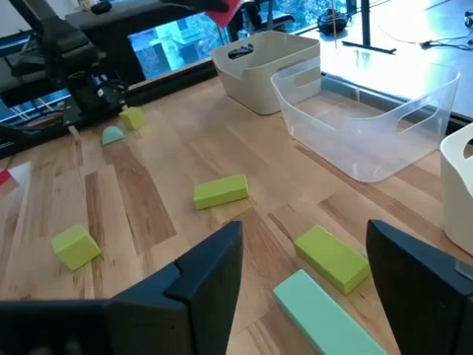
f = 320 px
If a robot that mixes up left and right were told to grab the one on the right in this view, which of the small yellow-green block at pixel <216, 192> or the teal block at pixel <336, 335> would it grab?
the small yellow-green block
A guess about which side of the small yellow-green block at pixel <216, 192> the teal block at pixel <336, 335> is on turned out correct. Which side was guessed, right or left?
right
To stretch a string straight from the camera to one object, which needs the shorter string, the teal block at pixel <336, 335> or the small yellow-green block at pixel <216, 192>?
the teal block
